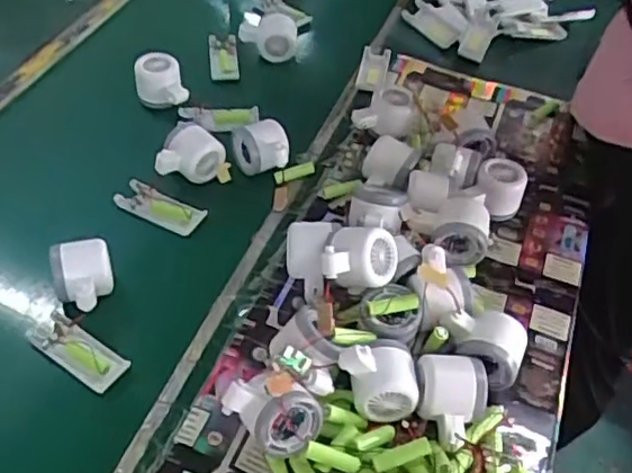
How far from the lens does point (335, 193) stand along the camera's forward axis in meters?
0.786

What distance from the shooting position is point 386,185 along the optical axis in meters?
0.778

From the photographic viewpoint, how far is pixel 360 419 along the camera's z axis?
1.930 feet

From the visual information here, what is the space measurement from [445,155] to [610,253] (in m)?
0.259

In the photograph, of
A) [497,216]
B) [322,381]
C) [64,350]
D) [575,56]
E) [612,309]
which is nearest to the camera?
[322,381]

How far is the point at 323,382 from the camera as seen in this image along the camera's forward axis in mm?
580

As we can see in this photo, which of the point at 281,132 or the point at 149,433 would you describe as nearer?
the point at 149,433

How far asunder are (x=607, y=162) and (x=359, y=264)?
0.354 meters

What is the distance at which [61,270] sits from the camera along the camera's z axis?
66.1 centimetres

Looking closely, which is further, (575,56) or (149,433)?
(575,56)

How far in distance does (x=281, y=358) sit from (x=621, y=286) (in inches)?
20.47

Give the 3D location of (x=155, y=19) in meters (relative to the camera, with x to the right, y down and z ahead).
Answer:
(-0.261, -0.352, 1.102)

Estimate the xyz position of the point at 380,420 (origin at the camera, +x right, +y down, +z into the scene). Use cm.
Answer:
(5.7, 16.3, 60.0)

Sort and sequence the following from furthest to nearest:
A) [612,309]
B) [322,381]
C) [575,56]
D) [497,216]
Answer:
1. [575,56]
2. [612,309]
3. [497,216]
4. [322,381]

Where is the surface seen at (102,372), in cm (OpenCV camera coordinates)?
(-20.0, 12.7, 63.2)

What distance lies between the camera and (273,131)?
80.8 cm

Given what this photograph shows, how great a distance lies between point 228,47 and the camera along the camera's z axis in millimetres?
986

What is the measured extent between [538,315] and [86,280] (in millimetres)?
459

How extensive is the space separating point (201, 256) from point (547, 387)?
0.379 meters

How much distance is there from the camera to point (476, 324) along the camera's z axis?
63.2 centimetres

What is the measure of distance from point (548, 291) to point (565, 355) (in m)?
0.077

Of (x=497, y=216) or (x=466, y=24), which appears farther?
(x=466, y=24)

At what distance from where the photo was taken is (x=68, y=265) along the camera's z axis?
2.165 feet
